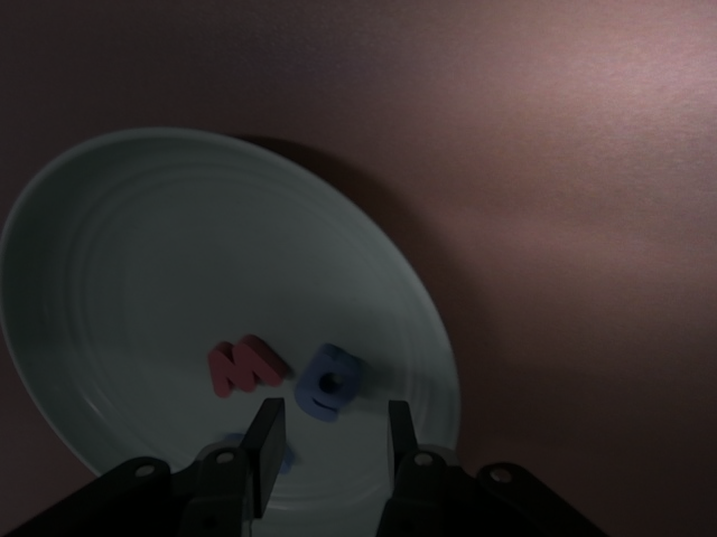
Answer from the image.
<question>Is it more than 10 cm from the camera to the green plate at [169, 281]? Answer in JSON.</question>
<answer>{"answer": true}</answer>
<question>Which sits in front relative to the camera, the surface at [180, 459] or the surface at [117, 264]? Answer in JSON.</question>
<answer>{"answer": "surface at [117, 264]"}</answer>
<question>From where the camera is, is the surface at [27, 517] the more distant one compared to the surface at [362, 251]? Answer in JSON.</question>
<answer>{"answer": true}</answer>
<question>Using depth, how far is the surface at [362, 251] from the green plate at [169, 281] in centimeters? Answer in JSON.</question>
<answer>{"answer_cm": 9.0}</answer>
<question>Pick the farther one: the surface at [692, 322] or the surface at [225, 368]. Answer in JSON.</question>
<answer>{"answer": "surface at [225, 368]"}</answer>
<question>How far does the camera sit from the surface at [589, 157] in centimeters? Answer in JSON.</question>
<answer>{"answer_cm": 13.6}</answer>
